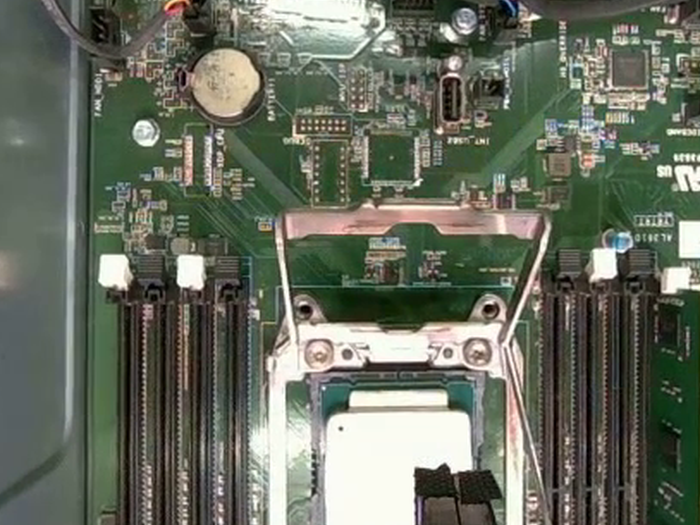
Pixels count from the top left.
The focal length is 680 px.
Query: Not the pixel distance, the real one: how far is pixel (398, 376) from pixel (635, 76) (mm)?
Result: Straight line: 118 millimeters.
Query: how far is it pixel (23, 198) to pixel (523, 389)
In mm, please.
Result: Roughly 146 millimeters.
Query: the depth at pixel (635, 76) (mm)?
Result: Somewhere near 202 millimeters.
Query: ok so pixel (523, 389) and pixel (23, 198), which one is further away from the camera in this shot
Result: Pixel (523, 389) is farther.
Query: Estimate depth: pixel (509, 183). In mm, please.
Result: The depth is 203 millimeters.
